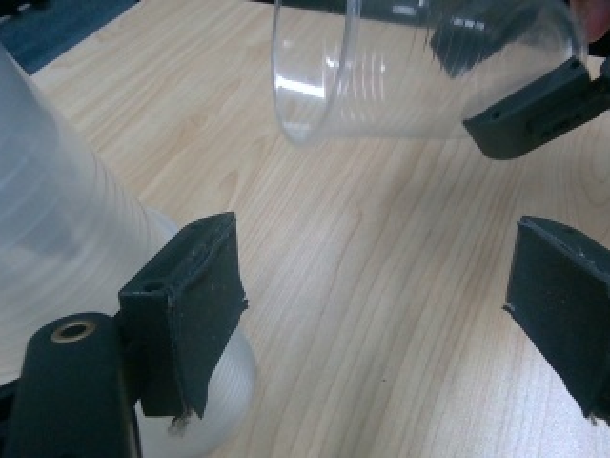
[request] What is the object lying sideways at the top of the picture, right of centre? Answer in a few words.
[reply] A clear plastic cup
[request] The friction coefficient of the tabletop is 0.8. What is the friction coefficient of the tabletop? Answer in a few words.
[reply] It is 0.8
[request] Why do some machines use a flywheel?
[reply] A flywheel stores rotational energy and helps keep the machine's speed steady.
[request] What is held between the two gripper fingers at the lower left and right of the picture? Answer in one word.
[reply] Nothing
[request] What's the camera depth reading for the light wooden bench seen at (382, 237)? A rough figure will do. Answer in a sentence.
[reply] The distance from the camera to the light wooden bench seen at (382, 237) is 241 mm.
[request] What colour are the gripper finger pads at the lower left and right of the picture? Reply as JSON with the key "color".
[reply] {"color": "black"}
